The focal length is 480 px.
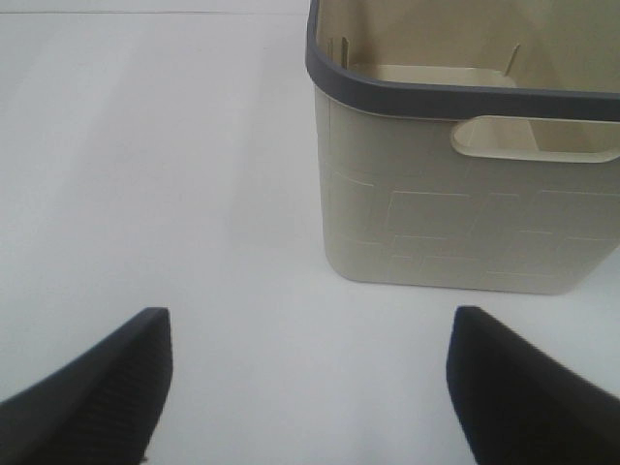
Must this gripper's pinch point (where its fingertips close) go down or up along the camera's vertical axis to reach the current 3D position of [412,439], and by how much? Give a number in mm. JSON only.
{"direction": "down", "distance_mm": 122}

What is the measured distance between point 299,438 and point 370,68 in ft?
1.44

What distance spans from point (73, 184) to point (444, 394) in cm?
38.3

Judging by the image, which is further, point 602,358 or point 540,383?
point 602,358

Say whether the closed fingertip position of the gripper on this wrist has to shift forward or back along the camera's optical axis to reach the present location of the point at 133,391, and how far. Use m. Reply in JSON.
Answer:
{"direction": "back", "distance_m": 0.027}

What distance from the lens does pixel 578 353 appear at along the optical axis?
377 mm

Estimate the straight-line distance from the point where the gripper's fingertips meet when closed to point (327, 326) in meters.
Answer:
0.27

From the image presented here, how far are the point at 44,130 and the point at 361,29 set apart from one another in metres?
0.37

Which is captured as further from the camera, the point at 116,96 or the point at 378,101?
the point at 116,96

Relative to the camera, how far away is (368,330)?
1.260 feet

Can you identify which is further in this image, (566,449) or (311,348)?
(311,348)

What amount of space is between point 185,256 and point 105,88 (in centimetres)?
26.6

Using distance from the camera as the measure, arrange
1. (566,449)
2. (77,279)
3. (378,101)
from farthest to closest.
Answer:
(77,279), (378,101), (566,449)

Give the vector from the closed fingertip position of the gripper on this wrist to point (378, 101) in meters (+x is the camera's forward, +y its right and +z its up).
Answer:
(0.123, 0.034, 0.089)

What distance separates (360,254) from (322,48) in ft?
0.52

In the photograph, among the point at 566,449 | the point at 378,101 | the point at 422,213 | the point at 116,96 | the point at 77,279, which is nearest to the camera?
the point at 566,449

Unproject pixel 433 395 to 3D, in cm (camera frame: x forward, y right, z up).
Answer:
(35.4, 8.9, -13.1)

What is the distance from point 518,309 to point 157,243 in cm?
31.2

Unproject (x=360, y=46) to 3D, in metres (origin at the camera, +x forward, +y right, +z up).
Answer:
(0.590, 0.061, 0.204)

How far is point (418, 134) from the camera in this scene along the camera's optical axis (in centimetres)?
25.9

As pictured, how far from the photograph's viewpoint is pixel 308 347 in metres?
0.38

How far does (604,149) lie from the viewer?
318 mm

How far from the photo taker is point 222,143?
20.28 inches

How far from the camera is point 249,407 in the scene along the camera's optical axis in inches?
13.62

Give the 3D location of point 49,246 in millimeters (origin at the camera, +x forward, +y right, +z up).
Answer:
(427, -227, -27)

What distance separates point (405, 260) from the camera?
36.9cm

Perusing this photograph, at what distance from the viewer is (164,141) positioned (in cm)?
51.4
